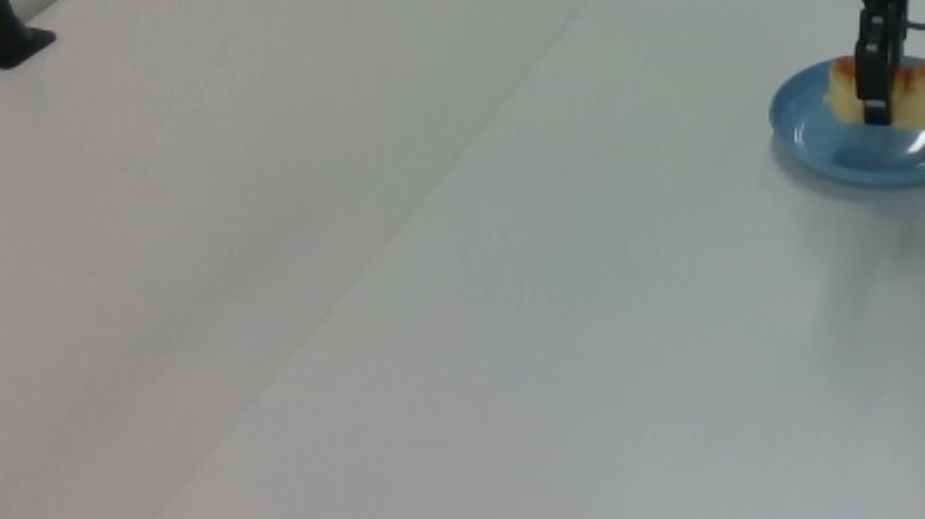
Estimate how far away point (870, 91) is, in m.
1.17
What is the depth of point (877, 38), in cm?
113.9
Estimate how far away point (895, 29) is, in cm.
116.6
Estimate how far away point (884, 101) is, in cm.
119.3
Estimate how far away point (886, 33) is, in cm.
114.8
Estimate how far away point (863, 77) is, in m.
1.16
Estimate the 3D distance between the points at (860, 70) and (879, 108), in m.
0.06
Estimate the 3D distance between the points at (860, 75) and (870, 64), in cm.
1.7
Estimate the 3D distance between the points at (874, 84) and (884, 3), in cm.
7.2
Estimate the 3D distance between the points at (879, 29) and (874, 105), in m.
0.08
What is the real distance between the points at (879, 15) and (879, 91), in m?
0.07
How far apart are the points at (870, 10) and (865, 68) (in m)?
0.05
